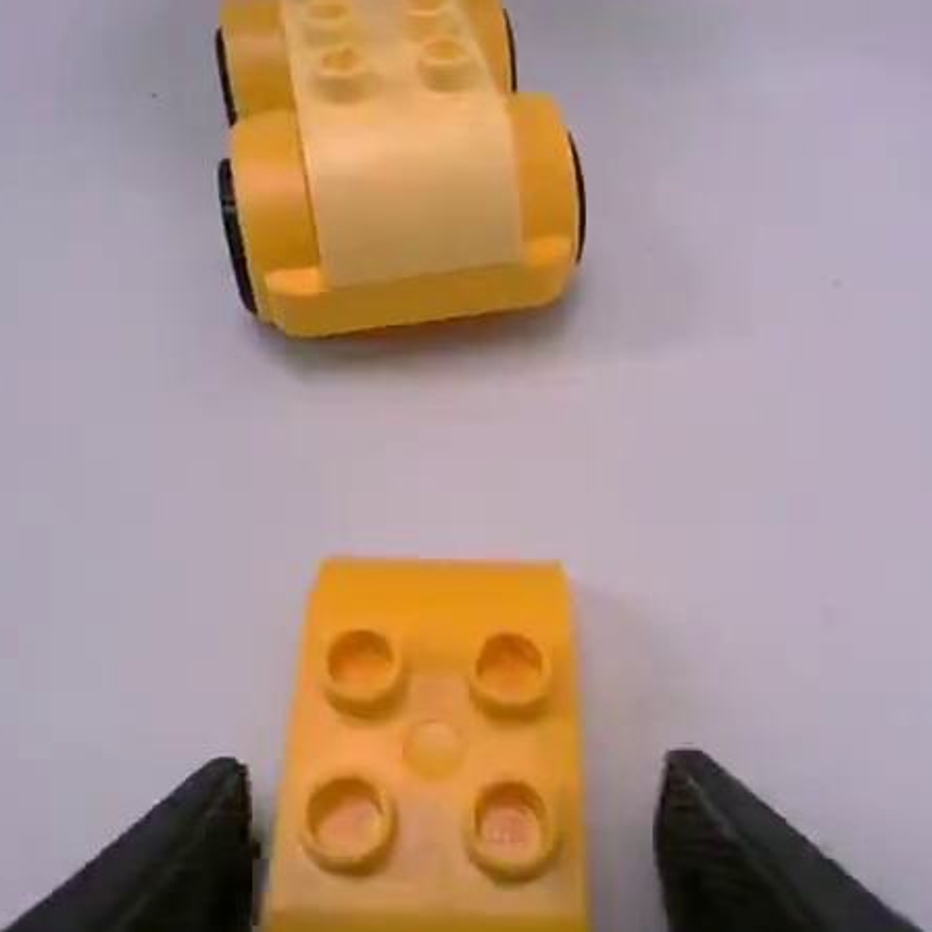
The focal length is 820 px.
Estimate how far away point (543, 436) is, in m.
0.138
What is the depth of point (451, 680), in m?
0.089
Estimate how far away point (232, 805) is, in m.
0.087
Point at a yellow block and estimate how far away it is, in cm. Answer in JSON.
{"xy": [432, 837], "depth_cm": 8.0}
